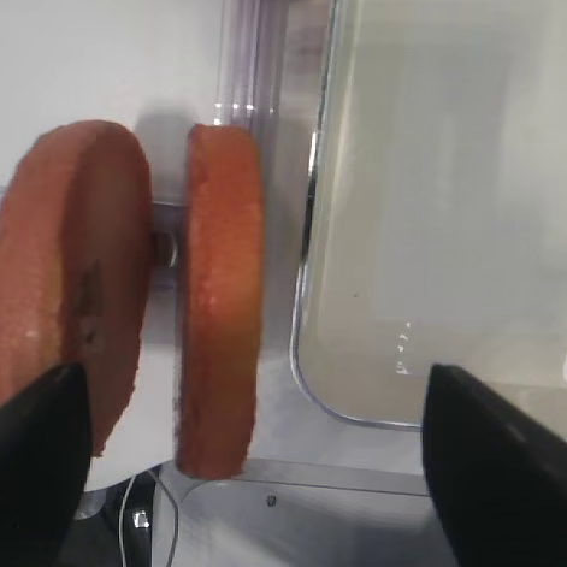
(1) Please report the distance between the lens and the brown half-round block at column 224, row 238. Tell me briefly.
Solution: The brown half-round block at column 224, row 238 is at a depth of 12.6cm.
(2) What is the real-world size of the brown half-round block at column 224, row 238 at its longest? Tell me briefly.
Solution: Measured along its longest side, the brown half-round block at column 224, row 238 is about 8.7cm.
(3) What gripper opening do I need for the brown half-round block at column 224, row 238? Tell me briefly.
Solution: Width-wise, the brown half-round block at column 224, row 238 comes in at 1.6cm.
